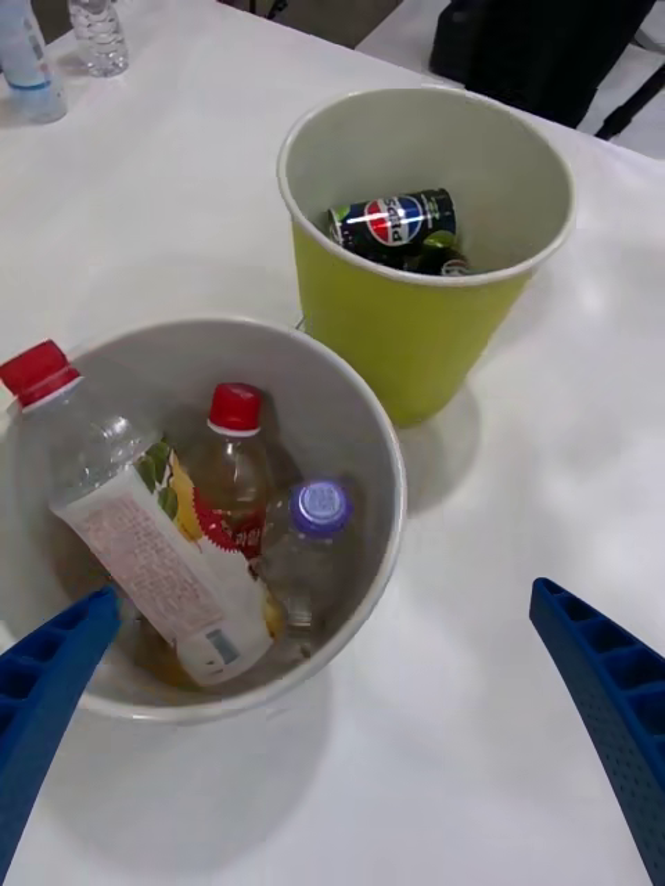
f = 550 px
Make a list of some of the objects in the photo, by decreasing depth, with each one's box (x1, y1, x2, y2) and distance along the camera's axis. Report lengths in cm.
- clear plastic water bottle: [68, 0, 129, 78], 73.0 cm
- black soda can: [409, 246, 471, 277], 46.0 cm
- black soda can: [328, 188, 457, 270], 43.4 cm
- yellow-green bucket: [277, 86, 574, 425], 38.0 cm

